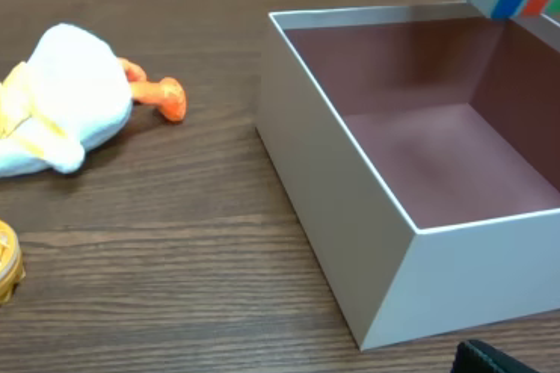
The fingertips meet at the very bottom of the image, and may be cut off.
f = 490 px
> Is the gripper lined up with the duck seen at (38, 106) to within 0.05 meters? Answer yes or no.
no
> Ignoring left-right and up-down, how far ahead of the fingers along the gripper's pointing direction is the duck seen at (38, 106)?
approx. 8.6 inches
